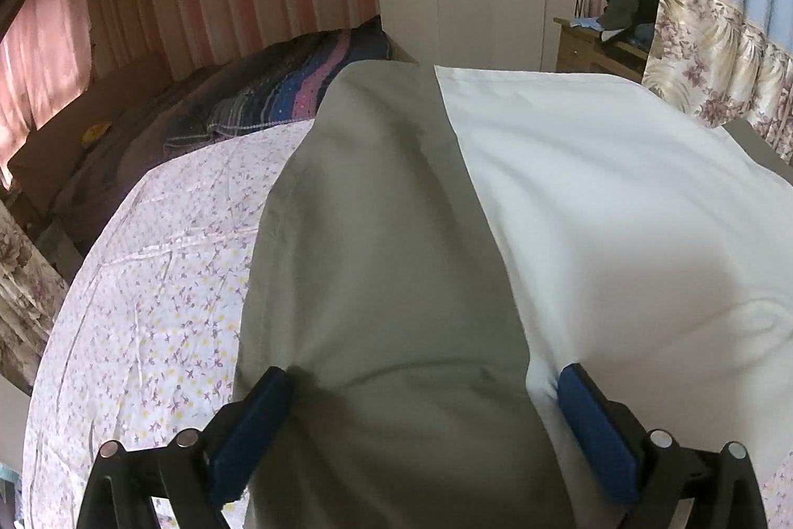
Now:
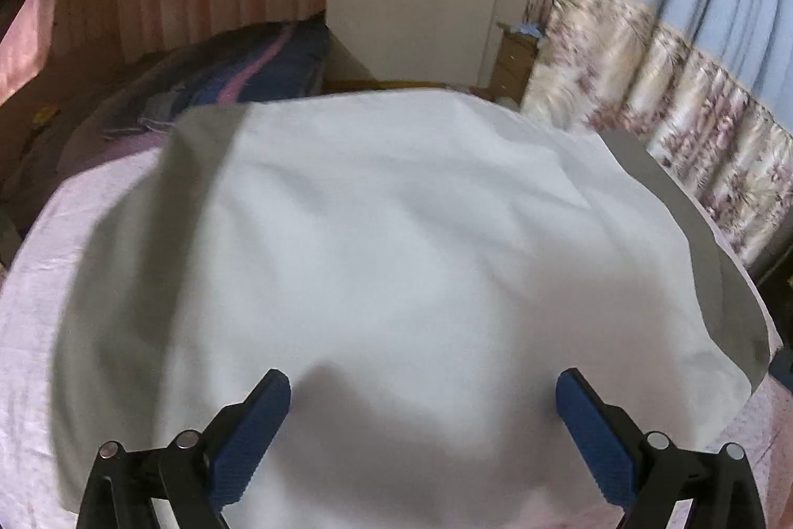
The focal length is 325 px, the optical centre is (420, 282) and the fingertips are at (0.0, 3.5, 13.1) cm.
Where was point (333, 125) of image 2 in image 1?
[542, 100]
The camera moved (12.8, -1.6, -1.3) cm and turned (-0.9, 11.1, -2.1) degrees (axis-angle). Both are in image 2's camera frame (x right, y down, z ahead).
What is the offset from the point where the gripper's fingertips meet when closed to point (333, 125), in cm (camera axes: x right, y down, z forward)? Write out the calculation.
Same point in image 1: (542, 100)
Lens distortion: too large to triangulate
Depth by eye ≈ 23.3 cm
Right of the camera ≈ -6.9 cm
Down from the camera ≈ -12.6 cm
From the fingertips = (right, down, depth) − fingertips = (-6.9, -12.6, 23.3) − (0.0, 3.5, 13.1) = (-6.9, -16.1, 10.2) cm
Would the fingertips close on that exact spot? no
